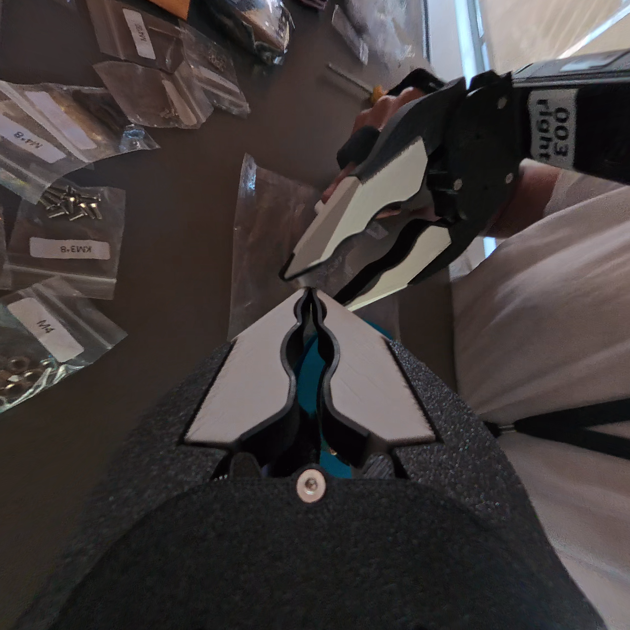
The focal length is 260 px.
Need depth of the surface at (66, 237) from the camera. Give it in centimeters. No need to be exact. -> The camera sees the surface at (66, 237) at a depth of 13 centimeters.
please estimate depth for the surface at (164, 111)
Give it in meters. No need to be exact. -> In this image, the depth of the surface at (164, 111) is roughly 0.17 meters.
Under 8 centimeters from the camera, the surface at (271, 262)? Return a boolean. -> False
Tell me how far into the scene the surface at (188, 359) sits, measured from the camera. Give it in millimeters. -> From the lens, the surface at (188, 359) is about 154 millimeters away.
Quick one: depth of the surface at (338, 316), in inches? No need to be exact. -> The distance between the lens and the surface at (338, 316) is 4 inches.
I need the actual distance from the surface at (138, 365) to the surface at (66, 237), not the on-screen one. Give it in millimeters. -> The straight-line distance between the surface at (138, 365) and the surface at (66, 237) is 73 millimeters.
